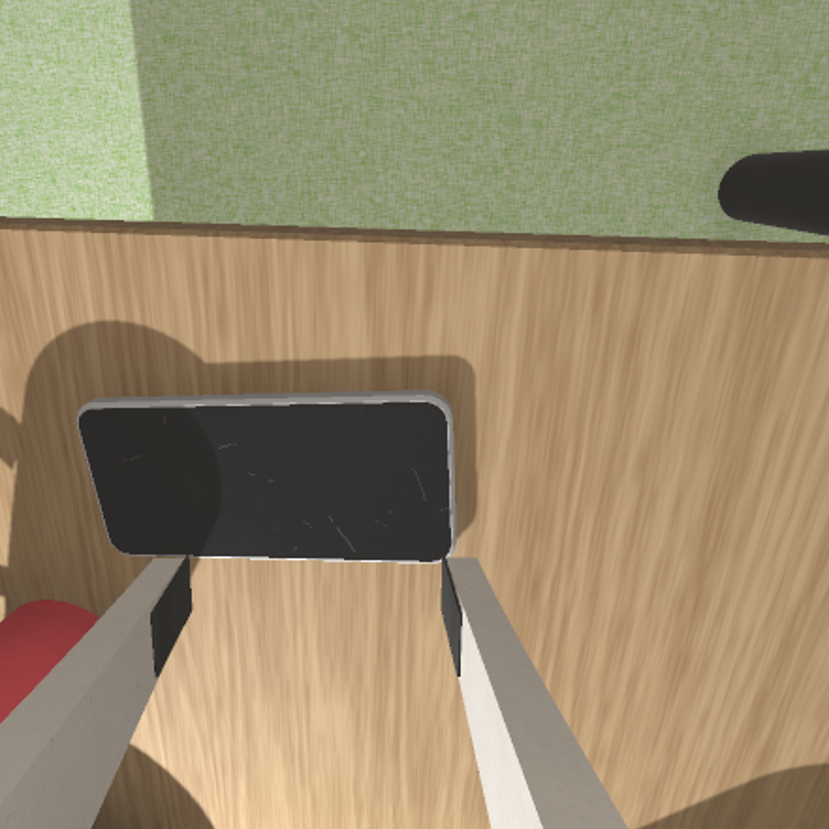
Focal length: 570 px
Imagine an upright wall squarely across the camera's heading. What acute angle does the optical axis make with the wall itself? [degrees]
23

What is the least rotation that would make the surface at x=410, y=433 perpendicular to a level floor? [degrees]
90

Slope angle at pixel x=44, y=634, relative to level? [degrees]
86

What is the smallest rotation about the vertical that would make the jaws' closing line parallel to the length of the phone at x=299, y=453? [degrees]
5

